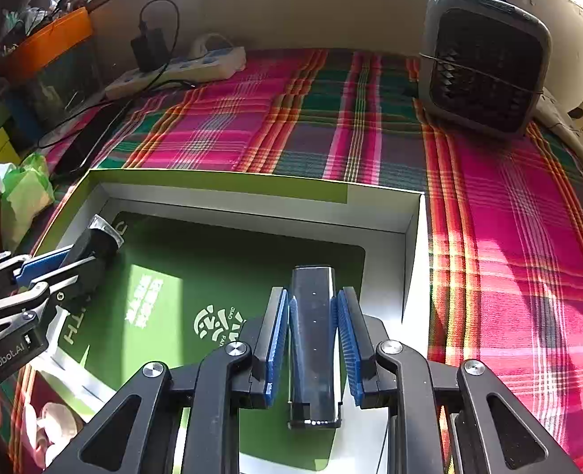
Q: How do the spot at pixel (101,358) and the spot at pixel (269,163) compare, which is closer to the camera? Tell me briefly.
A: Should be the spot at pixel (101,358).
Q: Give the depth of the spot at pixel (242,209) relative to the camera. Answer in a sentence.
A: The camera is 16.3 centimeters from the spot at pixel (242,209).
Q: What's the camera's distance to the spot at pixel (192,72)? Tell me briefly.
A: Somewhere near 30.8 centimeters.
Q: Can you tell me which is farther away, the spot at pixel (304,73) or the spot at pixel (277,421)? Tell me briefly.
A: the spot at pixel (304,73)
